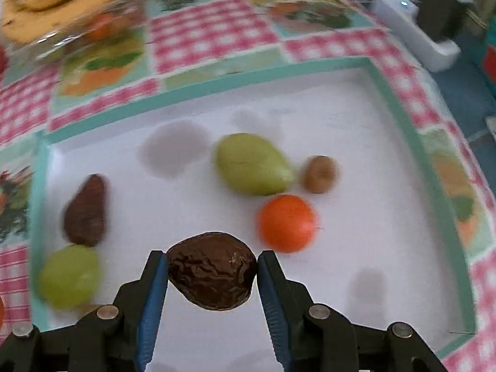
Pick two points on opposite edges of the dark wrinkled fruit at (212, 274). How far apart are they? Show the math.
Real span ≈ 3.3 cm
Edges: (208, 232), (216, 310)
Span in the image = √((216 − 208)² + (310 − 232)²) = 78 px
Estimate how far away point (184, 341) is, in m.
0.166
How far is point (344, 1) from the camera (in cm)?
27.6
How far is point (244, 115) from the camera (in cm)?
22.3
